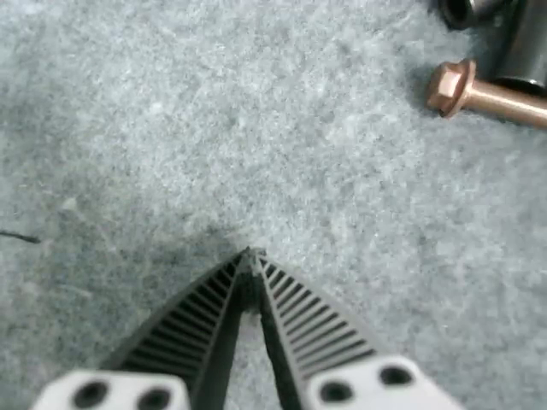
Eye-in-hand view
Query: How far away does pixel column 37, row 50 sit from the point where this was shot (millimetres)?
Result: Its depth is about 162 mm.
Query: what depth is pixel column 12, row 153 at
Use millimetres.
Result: Somewhere near 157 mm.
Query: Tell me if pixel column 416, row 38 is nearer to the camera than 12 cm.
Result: No.
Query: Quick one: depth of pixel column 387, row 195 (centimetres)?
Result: Its depth is about 14.1 cm.
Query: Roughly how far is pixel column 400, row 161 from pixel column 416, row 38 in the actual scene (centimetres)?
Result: Best guess: 4.9 cm.
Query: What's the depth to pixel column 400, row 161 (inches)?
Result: Around 5.6 in.
